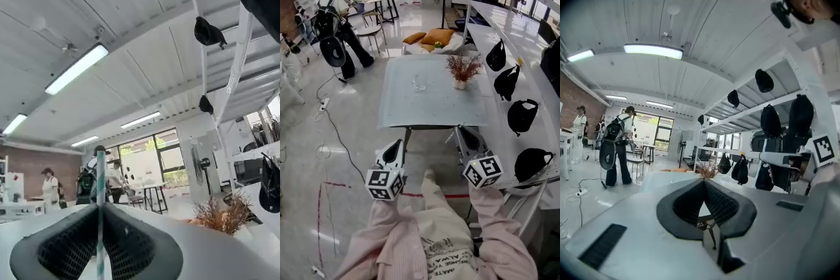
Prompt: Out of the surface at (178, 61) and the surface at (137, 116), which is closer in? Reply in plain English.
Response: The surface at (178, 61).

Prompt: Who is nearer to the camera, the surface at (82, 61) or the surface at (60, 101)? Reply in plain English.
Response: The surface at (82, 61) is closer to the camera.

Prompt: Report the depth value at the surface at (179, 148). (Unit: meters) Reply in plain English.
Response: Roughly 4.99 metres.

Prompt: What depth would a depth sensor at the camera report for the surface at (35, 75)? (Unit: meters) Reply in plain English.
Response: Somewhere near 1.81 metres.

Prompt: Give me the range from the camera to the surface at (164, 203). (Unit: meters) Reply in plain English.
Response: Somewhere near 3.74 metres.

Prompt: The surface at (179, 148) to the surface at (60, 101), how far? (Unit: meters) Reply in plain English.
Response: Around 4.03 metres.

